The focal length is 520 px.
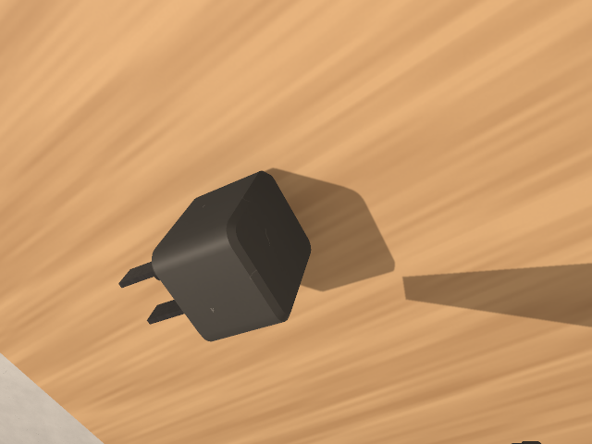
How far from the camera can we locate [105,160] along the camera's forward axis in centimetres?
14.3

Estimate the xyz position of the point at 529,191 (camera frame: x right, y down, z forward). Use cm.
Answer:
(5.5, -0.7, 12.2)

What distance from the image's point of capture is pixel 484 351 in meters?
0.15

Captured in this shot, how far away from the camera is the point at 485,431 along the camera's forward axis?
0.17 meters

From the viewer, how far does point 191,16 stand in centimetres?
11.8

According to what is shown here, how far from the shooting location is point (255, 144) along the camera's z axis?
0.13m

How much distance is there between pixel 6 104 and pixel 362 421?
0.15 m

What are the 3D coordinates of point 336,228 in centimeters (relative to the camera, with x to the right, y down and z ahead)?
(1.1, 0.2, 13.8)

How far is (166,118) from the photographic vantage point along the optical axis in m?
0.13

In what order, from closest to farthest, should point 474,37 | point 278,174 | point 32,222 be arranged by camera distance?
1. point 474,37
2. point 278,174
3. point 32,222

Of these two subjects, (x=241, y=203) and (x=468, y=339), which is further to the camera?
(x=468, y=339)

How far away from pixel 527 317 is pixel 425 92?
0.07 meters

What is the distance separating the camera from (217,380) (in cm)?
18.0

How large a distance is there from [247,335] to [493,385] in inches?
3.03

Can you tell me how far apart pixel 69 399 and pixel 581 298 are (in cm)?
18.6

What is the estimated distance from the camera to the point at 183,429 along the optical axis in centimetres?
19.9

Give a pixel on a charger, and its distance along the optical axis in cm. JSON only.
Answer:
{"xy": [230, 260], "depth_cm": 10.9}

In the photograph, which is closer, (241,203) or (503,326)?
(241,203)
